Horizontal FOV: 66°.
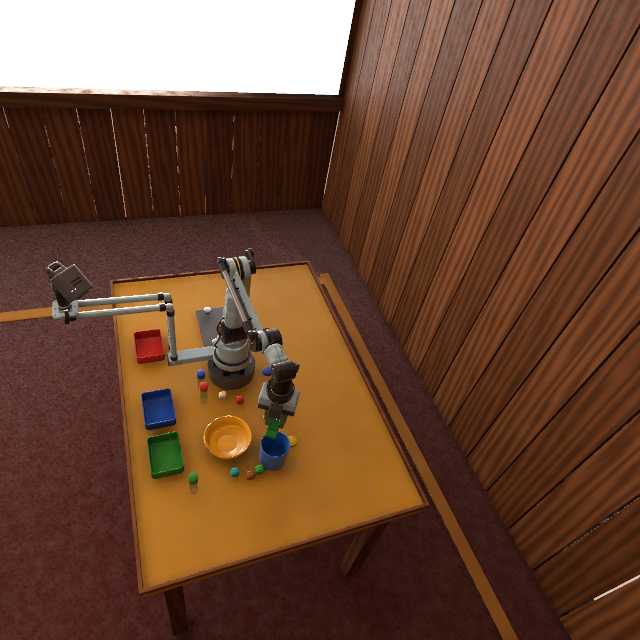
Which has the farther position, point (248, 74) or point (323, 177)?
point (323, 177)

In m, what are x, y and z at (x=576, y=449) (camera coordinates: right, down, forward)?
(0.934, 0.472, 1.782)

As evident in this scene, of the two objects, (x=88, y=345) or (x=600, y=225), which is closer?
(x=600, y=225)

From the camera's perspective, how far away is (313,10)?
272.1 centimetres

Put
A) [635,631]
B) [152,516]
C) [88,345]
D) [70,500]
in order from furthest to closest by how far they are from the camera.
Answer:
[88,345], [70,500], [635,631], [152,516]

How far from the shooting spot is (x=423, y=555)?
2067 millimetres

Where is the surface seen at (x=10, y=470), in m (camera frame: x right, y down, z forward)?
(-1.288, 0.626, 2.036)

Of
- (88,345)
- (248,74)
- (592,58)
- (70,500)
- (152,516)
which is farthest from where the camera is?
(248,74)

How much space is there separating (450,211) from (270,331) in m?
1.413

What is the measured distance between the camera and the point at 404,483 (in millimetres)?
1486

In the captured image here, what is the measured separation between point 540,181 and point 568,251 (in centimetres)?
28.1

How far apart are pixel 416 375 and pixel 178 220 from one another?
193.2 centimetres

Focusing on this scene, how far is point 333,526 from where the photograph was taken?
1360 mm

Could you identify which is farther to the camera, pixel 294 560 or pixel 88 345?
pixel 88 345

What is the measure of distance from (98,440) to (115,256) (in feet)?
4.240

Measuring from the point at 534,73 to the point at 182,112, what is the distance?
2010mm

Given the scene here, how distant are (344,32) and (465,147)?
1.282m

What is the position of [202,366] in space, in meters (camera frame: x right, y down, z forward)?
(-0.401, 0.159, 1.668)

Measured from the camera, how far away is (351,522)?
4.516 ft

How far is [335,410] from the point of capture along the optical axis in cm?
163.0

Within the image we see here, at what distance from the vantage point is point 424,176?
244.5 cm

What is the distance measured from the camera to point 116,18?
2.446 meters

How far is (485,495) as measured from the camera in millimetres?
2308
